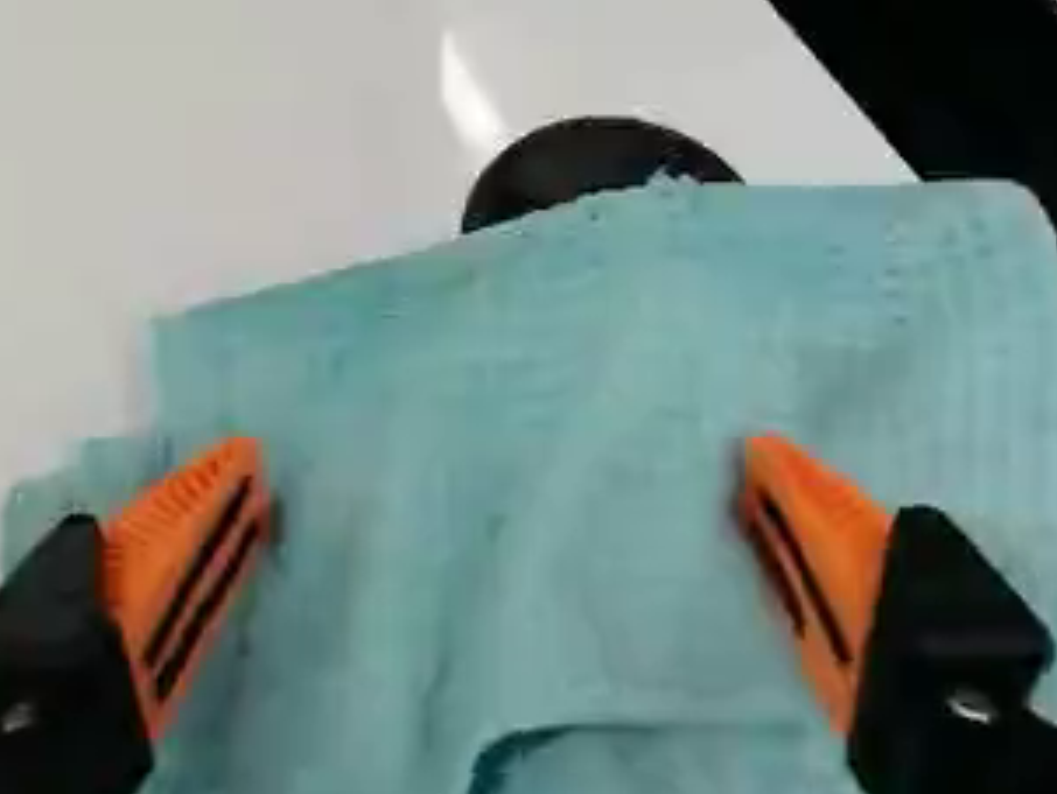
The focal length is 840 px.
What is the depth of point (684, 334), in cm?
19.8
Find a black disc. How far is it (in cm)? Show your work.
Location: (561, 162)
Opposite edges: (472, 184), (696, 141)
Span in pixels = sqrt((696 - 472)^2 + (184 - 141)^2) = 228 px
Physical span ≈ 7.0 cm
Distance from the camera = focal length * physical span / span in pixels = 840 * 7.0 / 228 = 25.8 cm
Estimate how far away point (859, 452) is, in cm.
19.0
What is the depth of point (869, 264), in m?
0.214
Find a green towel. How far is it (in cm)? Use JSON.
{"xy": [491, 732], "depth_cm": 14.7}
